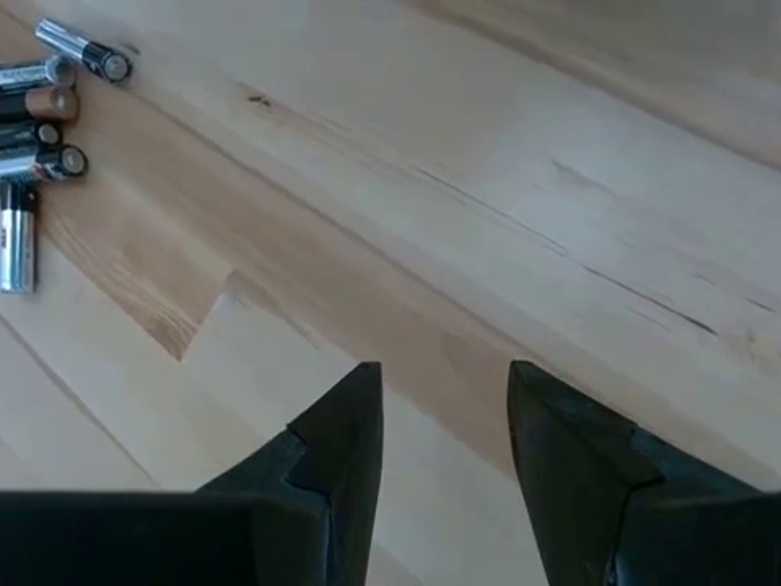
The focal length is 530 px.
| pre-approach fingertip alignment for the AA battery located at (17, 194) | left 7.0 inches, then up 0.7 inches |
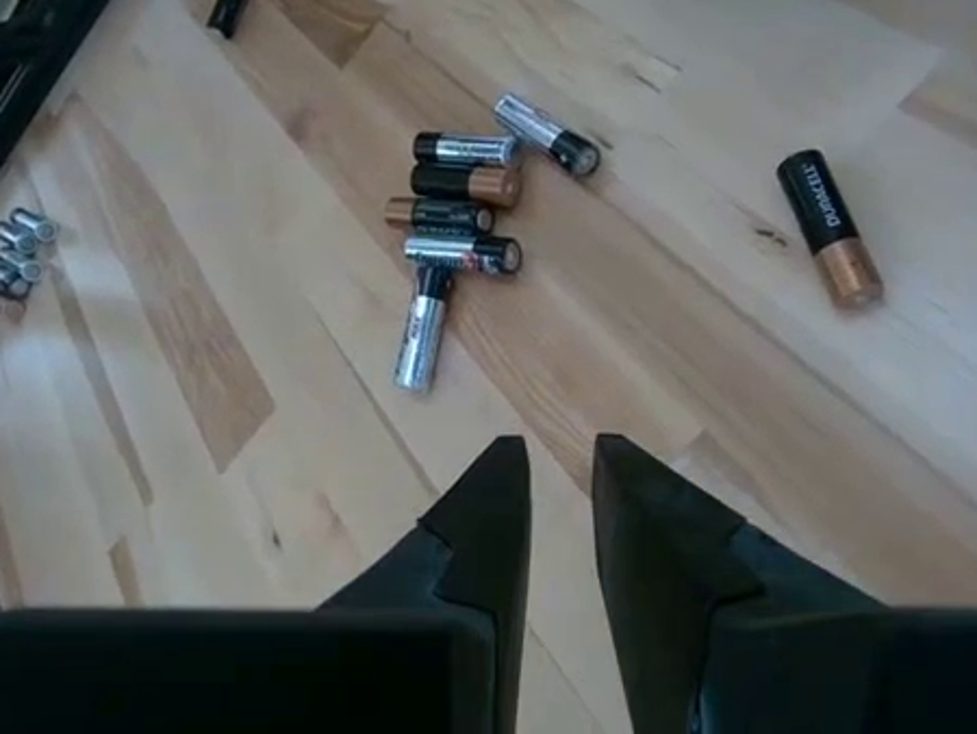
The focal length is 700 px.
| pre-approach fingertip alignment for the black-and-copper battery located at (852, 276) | right 3.6 inches, then up 0.2 inches |
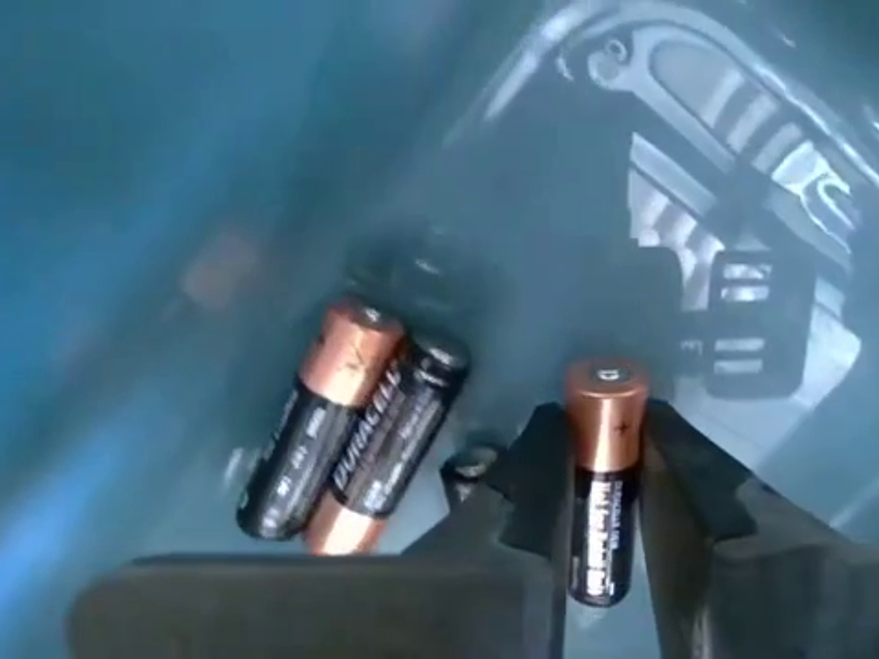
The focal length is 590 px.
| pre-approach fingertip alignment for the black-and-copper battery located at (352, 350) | left 1.6 inches, then up 0.7 inches |
